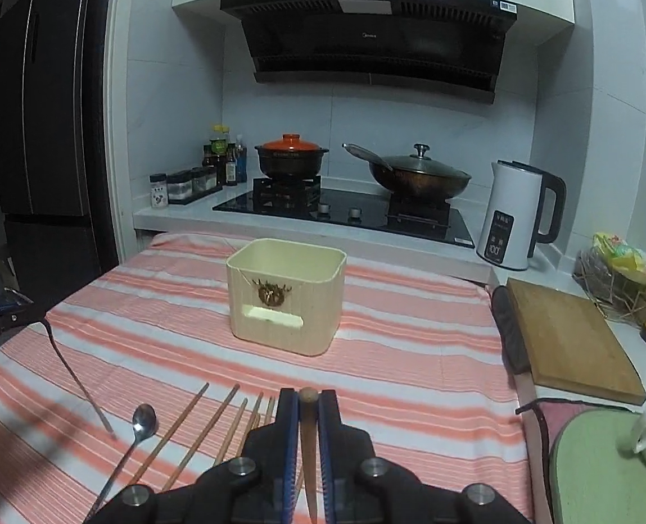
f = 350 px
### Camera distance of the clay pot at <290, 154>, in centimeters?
approx. 102.9 cm

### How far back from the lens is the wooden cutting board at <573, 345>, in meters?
approx. 0.420 m

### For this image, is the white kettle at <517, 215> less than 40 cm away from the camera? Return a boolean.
false

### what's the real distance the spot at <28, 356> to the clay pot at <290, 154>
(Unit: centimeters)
approx. 88.0 cm

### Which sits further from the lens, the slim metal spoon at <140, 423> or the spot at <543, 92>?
the spot at <543, 92>

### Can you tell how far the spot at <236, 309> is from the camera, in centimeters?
approx. 50.5 cm

